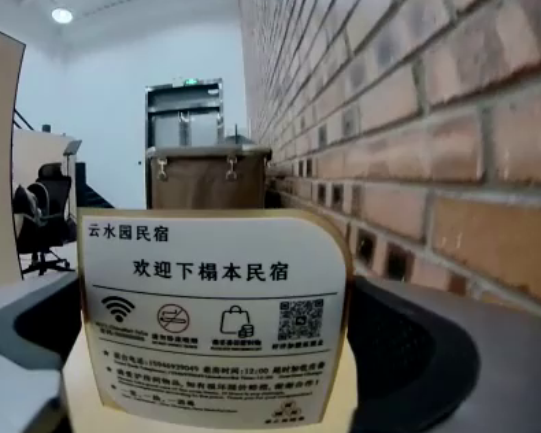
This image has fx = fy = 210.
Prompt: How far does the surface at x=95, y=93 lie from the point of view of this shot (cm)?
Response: Somewhere near 317.3 centimetres.

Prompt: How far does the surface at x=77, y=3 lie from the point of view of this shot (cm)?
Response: Somewhere near 184.9 centimetres.

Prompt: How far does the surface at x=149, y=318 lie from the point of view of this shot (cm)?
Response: Somewhere near 7.4 centimetres.

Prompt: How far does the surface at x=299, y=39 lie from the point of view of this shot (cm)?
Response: Somewhere near 44.4 centimetres.

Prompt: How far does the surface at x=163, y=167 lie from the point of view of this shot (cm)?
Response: Somewhere near 56.1 centimetres.

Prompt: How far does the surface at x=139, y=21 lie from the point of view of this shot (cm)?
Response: Somewhere near 291.7 centimetres.

